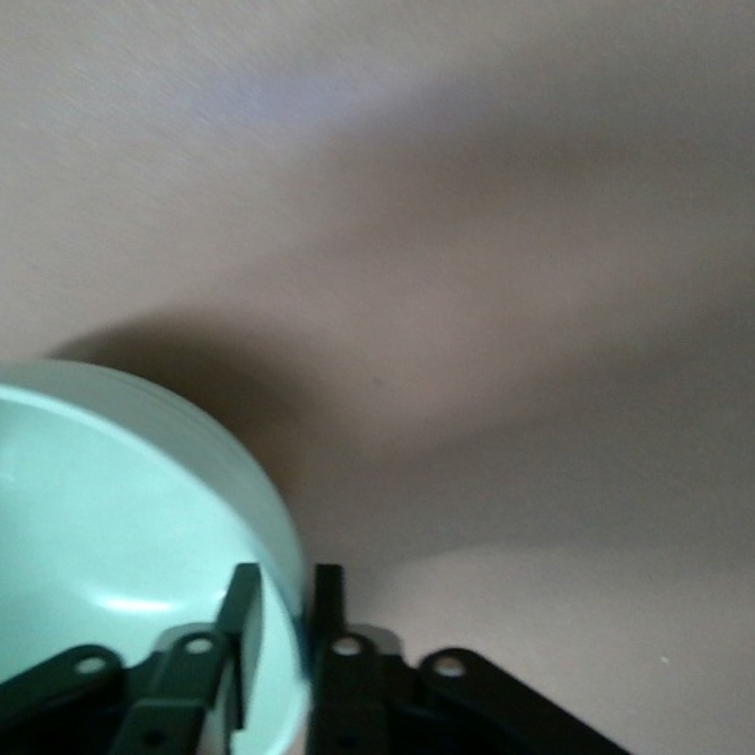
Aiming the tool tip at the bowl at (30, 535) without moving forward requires 0.086 meters left and 0.005 meters up.
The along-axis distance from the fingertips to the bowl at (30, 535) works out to 0.034 meters.
